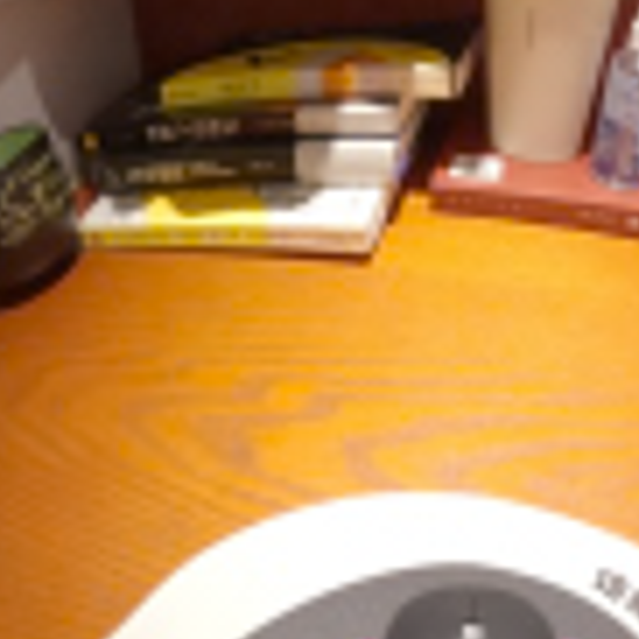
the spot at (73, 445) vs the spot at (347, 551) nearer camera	the spot at (347, 551)
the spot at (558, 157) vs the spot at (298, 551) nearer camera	the spot at (298, 551)
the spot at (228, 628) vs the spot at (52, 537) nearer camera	the spot at (228, 628)
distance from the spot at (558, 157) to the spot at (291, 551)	31.1 cm
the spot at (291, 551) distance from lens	22.5 cm
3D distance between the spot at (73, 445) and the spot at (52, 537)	5.1 cm
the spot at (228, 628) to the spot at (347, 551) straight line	5.5 cm
